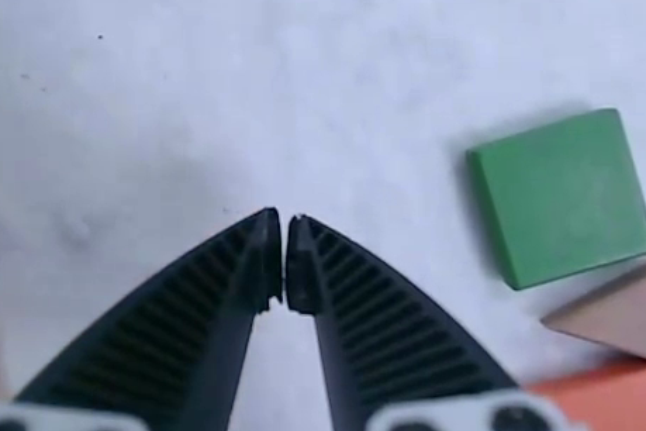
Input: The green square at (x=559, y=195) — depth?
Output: 15.9 cm
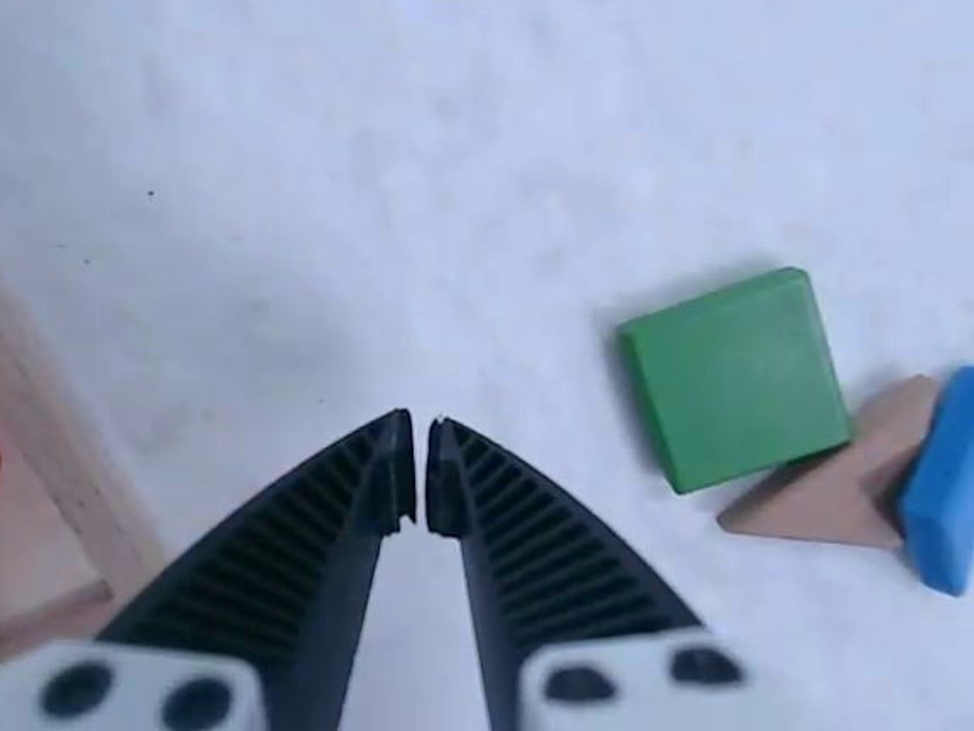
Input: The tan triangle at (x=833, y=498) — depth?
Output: 15.9 cm
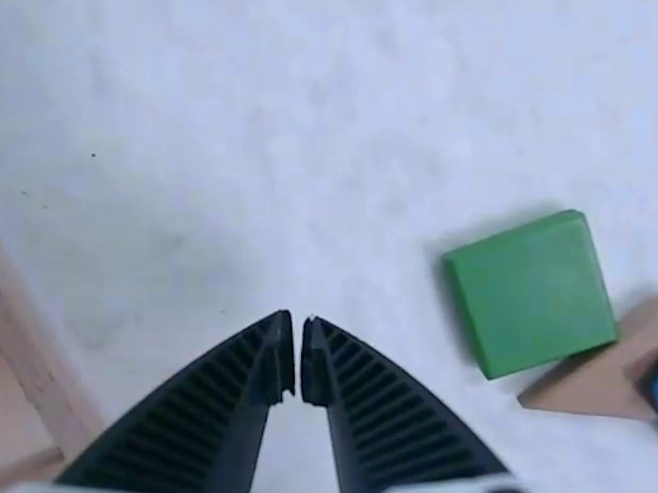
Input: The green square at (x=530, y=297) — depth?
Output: 15.3 cm
